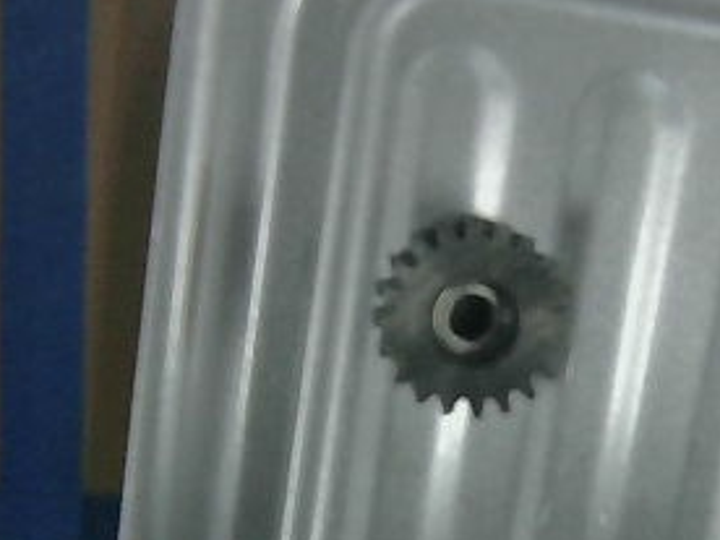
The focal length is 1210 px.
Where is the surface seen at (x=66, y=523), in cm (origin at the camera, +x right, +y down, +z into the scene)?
(-3.7, 3.2, 15.9)

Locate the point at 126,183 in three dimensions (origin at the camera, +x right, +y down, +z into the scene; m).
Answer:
(-0.028, -0.010, 0.155)

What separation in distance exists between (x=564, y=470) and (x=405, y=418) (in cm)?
2.1

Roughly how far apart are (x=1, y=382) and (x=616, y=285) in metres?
0.08

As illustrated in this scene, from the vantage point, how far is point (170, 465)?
0.15 meters

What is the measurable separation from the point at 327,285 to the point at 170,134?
25mm

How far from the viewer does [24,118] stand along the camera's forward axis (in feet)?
0.51

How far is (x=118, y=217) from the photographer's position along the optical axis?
0.509ft

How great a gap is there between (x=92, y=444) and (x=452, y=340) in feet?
0.16

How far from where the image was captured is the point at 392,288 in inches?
5.72

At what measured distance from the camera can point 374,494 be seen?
154mm

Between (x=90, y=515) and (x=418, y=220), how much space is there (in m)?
0.06

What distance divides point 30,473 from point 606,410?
73 millimetres

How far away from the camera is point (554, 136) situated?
149 mm

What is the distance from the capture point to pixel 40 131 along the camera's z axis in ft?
0.51

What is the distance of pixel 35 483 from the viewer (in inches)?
6.24

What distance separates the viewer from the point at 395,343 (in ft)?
0.48

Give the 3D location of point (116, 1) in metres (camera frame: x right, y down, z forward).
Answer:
(-0.028, -0.031, 0.153)
